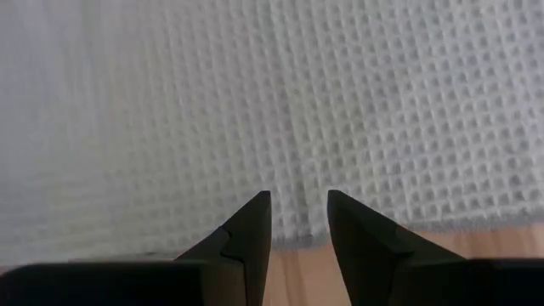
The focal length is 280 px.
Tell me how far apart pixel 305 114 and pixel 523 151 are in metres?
0.104

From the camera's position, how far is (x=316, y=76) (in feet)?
0.453

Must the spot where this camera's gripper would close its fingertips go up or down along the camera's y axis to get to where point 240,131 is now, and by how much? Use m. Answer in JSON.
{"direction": "up", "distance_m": 0.030}

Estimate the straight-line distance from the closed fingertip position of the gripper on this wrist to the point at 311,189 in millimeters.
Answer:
26

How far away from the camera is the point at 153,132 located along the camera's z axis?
14.1 centimetres

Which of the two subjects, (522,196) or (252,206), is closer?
(252,206)

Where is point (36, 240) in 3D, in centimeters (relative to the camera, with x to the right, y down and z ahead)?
(-12.2, 4.3, 14.0)

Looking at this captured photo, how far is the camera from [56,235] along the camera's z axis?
0.140 meters

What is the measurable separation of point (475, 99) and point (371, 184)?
65 millimetres

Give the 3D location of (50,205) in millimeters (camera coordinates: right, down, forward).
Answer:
(-115, 26, 141)

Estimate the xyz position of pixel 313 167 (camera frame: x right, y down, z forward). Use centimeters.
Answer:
(1.8, 0.6, 13.5)

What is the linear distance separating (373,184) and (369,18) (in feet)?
0.270

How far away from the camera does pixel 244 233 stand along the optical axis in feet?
0.233

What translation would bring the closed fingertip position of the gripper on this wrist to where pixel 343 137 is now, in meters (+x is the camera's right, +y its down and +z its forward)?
(0.022, -0.027, 0.026)

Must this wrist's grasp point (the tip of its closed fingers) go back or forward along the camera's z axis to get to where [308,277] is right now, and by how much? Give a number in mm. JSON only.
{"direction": "forward", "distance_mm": 22}

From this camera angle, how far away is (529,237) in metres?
0.127

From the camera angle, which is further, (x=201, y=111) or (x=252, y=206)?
(x=201, y=111)

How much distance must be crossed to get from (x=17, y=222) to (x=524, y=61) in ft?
0.865

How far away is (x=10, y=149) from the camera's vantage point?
143mm

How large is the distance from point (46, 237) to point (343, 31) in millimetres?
183

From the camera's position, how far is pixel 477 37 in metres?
0.135

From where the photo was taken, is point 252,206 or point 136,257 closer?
point 252,206

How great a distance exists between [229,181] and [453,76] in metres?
0.121

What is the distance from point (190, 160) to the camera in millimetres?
139

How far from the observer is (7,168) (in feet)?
0.467
